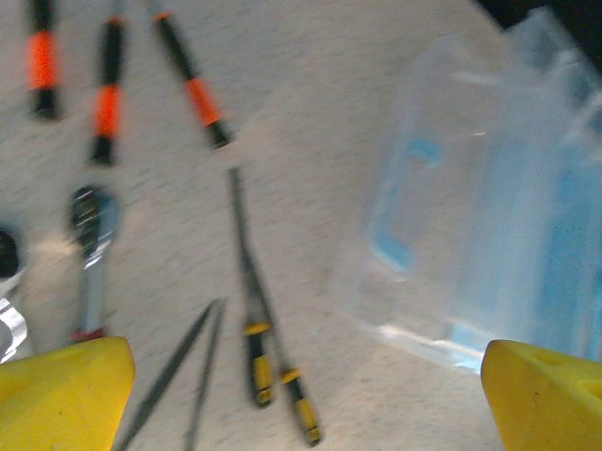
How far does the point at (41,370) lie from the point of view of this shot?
The point at (41,370) sits about 7.2 cm away.
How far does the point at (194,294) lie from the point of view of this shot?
The point at (194,294) sits about 25.2 cm away.
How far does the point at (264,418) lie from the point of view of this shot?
The point at (264,418) sits about 27.2 cm away.
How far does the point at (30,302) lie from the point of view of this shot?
The point at (30,302) sits about 20.6 cm away.
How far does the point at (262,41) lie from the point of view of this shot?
The point at (262,41) sits about 28.9 cm away.
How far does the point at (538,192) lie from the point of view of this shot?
The point at (538,192) sits about 46.5 cm away.
